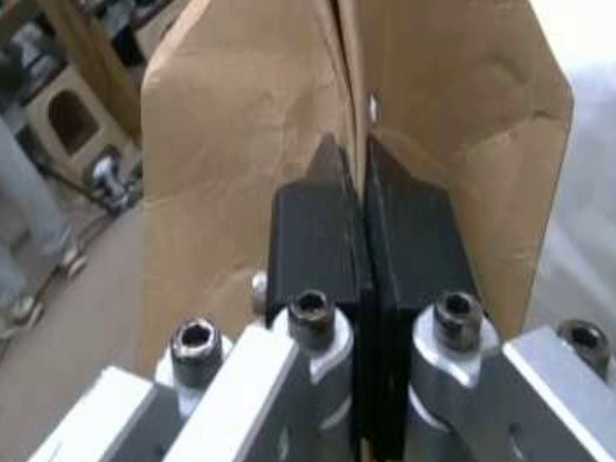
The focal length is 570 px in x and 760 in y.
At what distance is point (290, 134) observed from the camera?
0.456 feet

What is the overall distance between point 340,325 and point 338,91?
5.5 centimetres

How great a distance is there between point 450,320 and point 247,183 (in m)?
0.072

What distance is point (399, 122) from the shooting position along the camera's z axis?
143 mm

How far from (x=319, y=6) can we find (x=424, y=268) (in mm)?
56

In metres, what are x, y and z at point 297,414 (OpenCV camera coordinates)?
(-0.001, 0.019, 0.081)

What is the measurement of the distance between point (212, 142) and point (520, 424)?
0.309 ft

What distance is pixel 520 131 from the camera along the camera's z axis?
14.1 centimetres

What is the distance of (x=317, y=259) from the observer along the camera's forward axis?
10.1 cm

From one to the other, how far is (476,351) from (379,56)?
69 mm

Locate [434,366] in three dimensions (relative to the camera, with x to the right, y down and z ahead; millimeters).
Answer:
(18, 15, 84)

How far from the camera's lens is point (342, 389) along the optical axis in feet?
0.294

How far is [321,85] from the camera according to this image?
136 millimetres

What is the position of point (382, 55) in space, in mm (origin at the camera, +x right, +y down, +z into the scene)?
(18, -32, 138)

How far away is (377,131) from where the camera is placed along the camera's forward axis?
13.9 centimetres

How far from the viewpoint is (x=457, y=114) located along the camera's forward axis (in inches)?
5.66

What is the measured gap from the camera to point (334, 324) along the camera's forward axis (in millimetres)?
89
